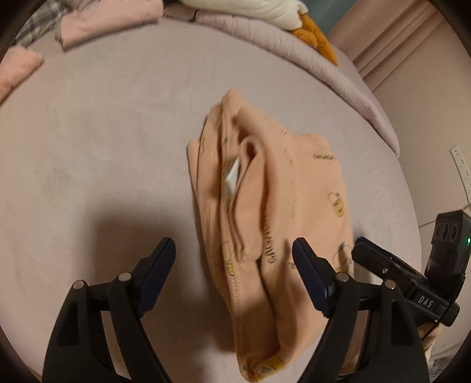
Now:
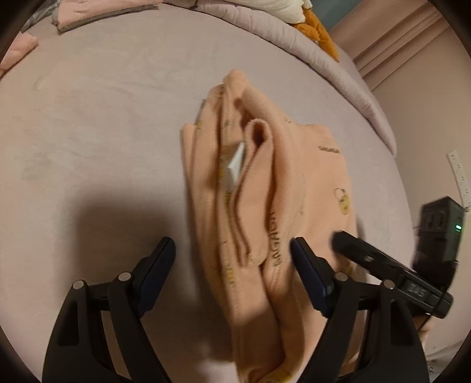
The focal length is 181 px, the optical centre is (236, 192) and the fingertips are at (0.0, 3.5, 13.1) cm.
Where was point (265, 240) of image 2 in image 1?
[259, 239]
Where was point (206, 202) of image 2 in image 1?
[210, 209]
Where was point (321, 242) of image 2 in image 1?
[316, 242]
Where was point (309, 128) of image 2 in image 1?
[304, 138]
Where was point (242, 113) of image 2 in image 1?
[239, 130]
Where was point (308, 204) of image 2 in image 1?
[301, 207]
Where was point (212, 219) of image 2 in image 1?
[216, 223]
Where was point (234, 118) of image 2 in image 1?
[232, 135]
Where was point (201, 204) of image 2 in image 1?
[206, 211]
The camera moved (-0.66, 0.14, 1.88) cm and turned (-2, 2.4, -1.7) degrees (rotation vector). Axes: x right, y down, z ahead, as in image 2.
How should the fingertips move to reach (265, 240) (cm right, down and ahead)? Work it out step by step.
Same point in image 1: (259, 239)
Lens distortion: small
Without the rotation = (259, 239) rotated by (2, -2.4, 1.7) degrees = (250, 233)
Shift in x = 250 - 265 = -15 px
Pixels from centre = 250 - 236 = 14 px
Depth = (focal length * move right - pixels from centre * move ahead) / shift = (181 * (-0.66) - 14 * 1.88) / (-15) = (-119.46 - 26.32) / (-15) = -145.78 / (-15) = 9.7 cm
Right of the camera = (x - centre x) * depth / focal length = (265 - 236) * 9.7 / 181 = 1.6 cm
Down from the camera = (y - centre y) * depth / focal length = (240 - 192) * 9.7 / 181 = 2.6 cm
From the fingertips = (right, down, depth) - fingertips = (1.6, 2.6, 9.7) - (0.0, 3.5, 13.1) = (1.6, -0.9, -3.4) cm
If I closed now, would that point be between the fingertips? maybe
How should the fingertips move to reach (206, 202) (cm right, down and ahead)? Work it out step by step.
Same point in image 1: (210, 209)
Lens distortion: small
Without the rotation = (210, 209) rotated by (2, -2.4, 1.7) degrees = (202, 202)
Shift in x = 202 - 206 = -4 px, too small to triangulate
Depth ≈ 11.4 cm
Right of the camera = (x - centre x) * depth / focal length = (206 - 236) * 11.4 / 181 = -1.9 cm
Down from the camera = (y - centre y) * depth / focal length = (202 - 192) * 11.4 / 181 = 0.6 cm
From the fingertips = (right, down, depth) - fingertips = (-1.9, 0.6, 11.4) - (0.0, 3.5, 13.1) = (-1.9, -2.9, -1.7) cm
If I closed now, would that point be between the fingertips? no
